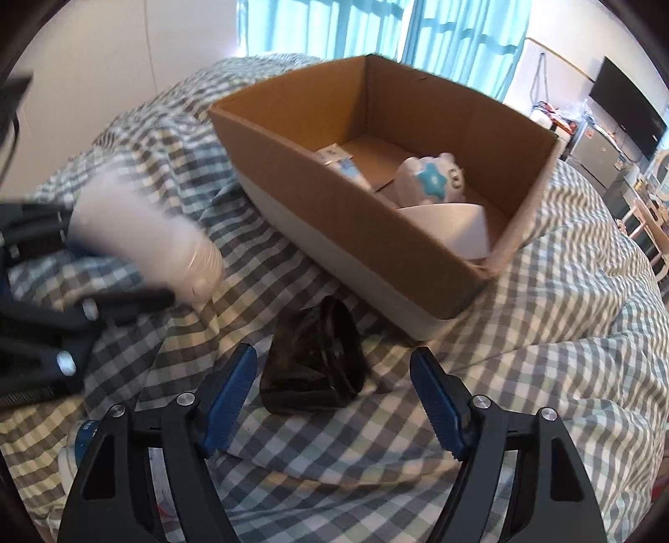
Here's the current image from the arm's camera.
### Depth estimate for the point at (277, 473), please.
A) 22.7 cm
B) 43.6 cm
C) 83.7 cm
D) 11.8 cm
D

### How far away does the point at (418, 120) sit from the point where this was shot?
A) 36.9 cm
B) 22.6 cm
C) 13.8 cm
B

### Checking: how far is the point at (486, 338) from my camera right now?
A) 8.1 cm
B) 15.4 cm
C) 4.2 cm
B

### What's the z-distance of the point at (440, 455) from the camera?
A) 1.9 cm
B) 10.2 cm
C) 5.8 cm
D) 3.3 cm
B

### Please report how much more distance separates the camera from the point at (518, 252) than from the point at (423, 269).
A) 18.7 cm
B) 11.5 cm
C) 7.1 cm
B

